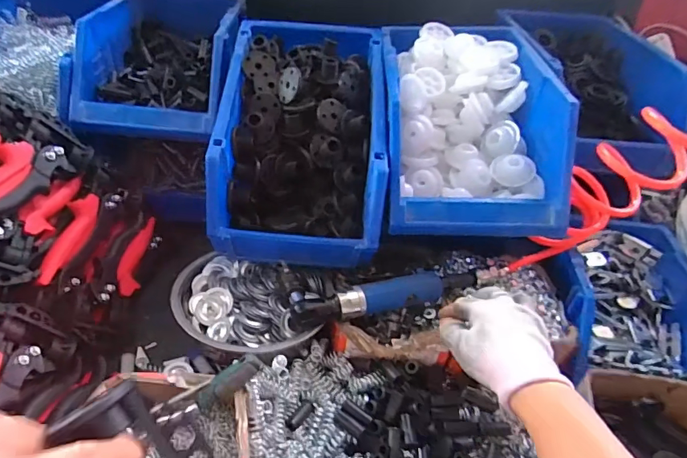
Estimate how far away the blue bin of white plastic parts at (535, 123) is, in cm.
58.7
